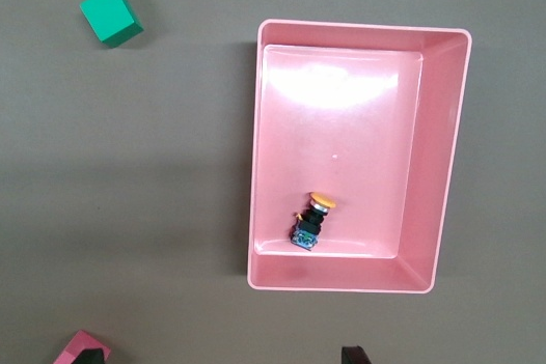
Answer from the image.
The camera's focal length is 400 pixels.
To blur out the part of the bin at pixel (445,163) for privacy, which half of the image should I blur, left or right?
Right
Looking at this photo directly, which side of the picture is the bin at pixel (445,163) on, left or right?
Right
